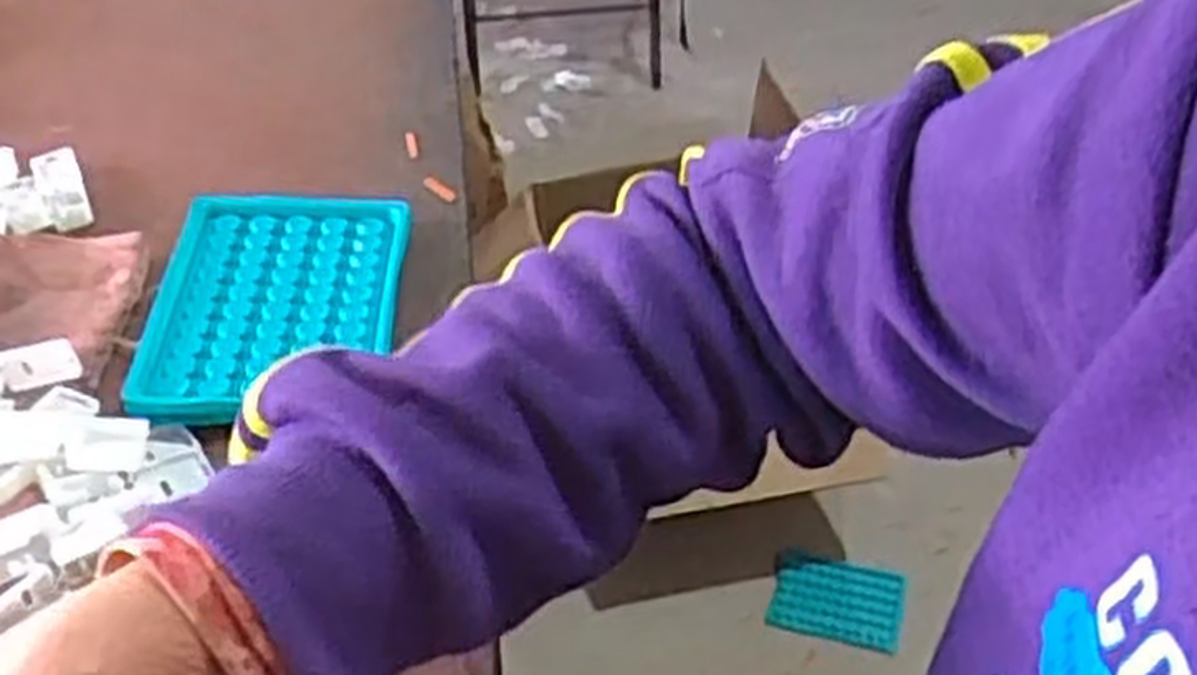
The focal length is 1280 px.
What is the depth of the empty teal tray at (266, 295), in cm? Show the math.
Edge pixels: (146, 314), (396, 314)
Real size ~ 10.3 cm
Size in the image = 396 - 146 = 250 px
Depth = focal length * real size / size in the image = 1280 * 10.3 / 250 = 52.7 cm
